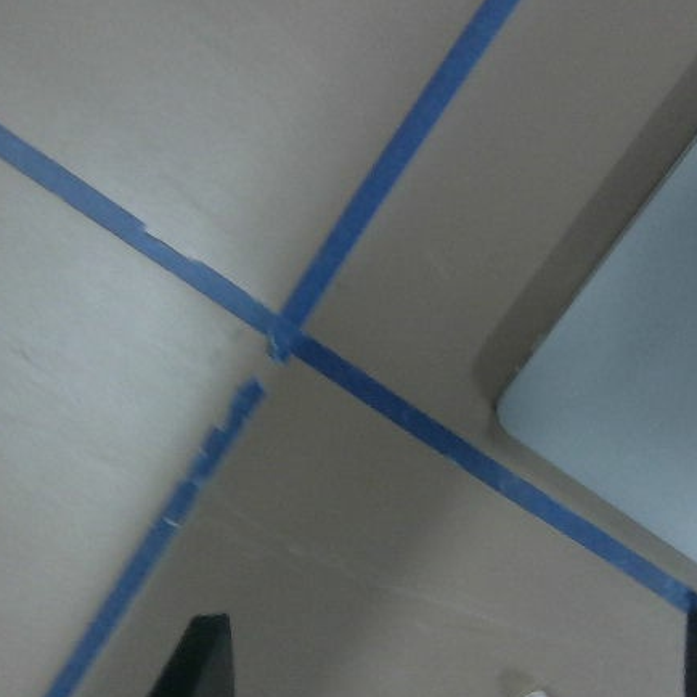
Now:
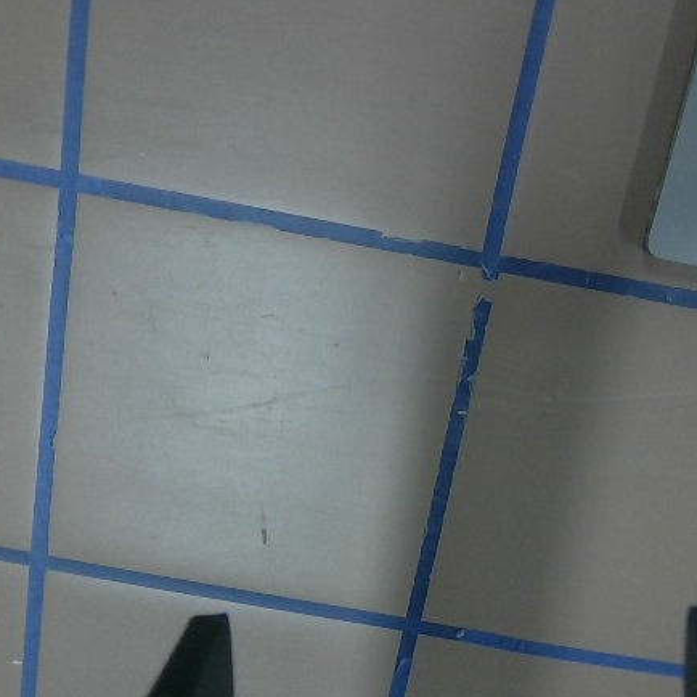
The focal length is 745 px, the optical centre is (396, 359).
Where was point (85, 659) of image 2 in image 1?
out of view
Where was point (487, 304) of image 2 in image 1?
[257, 389]
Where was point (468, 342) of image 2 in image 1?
[212, 431]
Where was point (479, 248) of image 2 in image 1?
[275, 307]
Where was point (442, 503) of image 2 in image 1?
[96, 626]
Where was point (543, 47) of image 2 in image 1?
[468, 75]
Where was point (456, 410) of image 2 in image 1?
[165, 517]
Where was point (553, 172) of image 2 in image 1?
[415, 252]
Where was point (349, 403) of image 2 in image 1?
[13, 443]
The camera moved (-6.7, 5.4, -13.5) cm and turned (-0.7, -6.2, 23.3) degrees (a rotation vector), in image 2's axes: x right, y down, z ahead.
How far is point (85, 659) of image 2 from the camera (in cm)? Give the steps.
Same point in image 1: out of view, so can't triangulate
Depth ≈ 49.2 cm
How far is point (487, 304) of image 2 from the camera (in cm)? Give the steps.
Same point in image 1: (257, 389)
Lens distortion: small
With the camera's turn undone = (257, 389) rotated by (0.7, 6.2, -23.3) degrees = (358, 416)
Shift in x = 358 − 487 = -129 px
Pixels from centre = 358 − 396 = -38 px
Depth = (focal length × move right − pixels from centre × move ahead) / shift = (745 × (-6.7) − (-38) × (-13.5)) / (-129) = (-4991.5 − 513) / (-129) = -5504.5 / (-129) = 42.7 cm
